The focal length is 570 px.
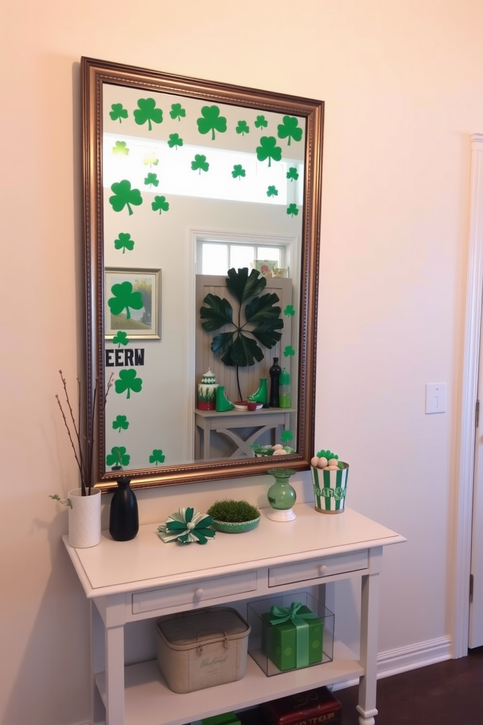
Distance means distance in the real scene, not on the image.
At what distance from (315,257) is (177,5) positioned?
0.91m

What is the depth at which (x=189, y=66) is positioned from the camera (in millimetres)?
1823

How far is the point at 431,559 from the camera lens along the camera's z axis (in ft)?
7.95

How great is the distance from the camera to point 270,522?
1909mm

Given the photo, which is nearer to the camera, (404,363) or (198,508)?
(198,508)

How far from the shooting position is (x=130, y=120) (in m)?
1.73

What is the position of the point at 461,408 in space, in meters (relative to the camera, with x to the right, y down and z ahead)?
(0.92, 0.19, 2.40)

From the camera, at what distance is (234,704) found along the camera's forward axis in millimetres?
1680

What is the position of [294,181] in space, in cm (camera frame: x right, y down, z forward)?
(18, -62, 198)

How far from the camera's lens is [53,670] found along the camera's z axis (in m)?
1.78

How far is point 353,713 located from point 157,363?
1442 mm

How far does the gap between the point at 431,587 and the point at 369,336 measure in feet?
3.66

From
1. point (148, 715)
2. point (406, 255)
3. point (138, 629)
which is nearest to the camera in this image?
point (148, 715)

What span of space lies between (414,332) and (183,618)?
1372 mm

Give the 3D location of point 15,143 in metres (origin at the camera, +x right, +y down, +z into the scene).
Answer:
(-0.64, -0.63, 1.64)

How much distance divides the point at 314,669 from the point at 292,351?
1054 mm

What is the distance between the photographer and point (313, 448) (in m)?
2.10

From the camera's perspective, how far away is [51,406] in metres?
1.73

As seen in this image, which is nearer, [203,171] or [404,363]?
[203,171]

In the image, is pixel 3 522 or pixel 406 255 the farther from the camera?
pixel 406 255

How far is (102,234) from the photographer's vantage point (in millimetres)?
1706

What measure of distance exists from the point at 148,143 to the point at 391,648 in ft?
6.99

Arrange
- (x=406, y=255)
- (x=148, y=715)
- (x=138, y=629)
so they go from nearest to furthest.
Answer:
(x=148, y=715)
(x=138, y=629)
(x=406, y=255)
